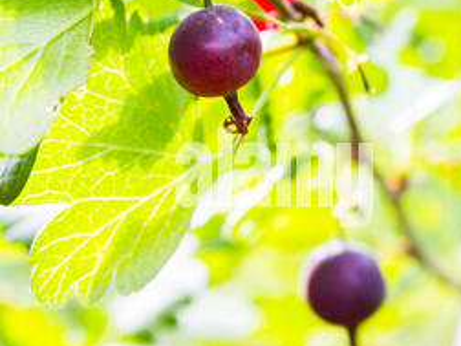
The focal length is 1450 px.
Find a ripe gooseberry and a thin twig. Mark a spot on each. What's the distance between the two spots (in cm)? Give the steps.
Ripe gooseberry: pixel (216, 57), depth ≈ 19.0 cm
Thin twig: pixel (359, 138), depth ≈ 24.2 cm
Difference across the image ≈ 2.3 cm
Depth difference = 24.2 − 19.0 = 5.2 cm
Straight-line distance = √(difference across the image² + depth difference²) = √(2.3² + 5.2²) = 5.7 cm
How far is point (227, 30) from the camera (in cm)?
19.1
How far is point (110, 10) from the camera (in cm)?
20.4
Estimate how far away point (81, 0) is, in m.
0.193
